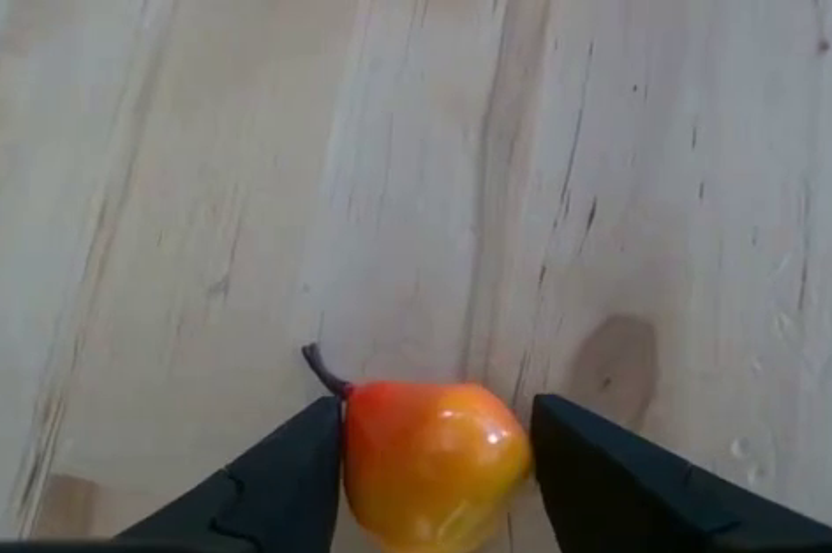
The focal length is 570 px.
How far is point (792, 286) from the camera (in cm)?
11.2
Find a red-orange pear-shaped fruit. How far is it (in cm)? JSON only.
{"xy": [438, 457], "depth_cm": 8.9}
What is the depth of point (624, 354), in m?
0.113
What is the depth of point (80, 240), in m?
0.129
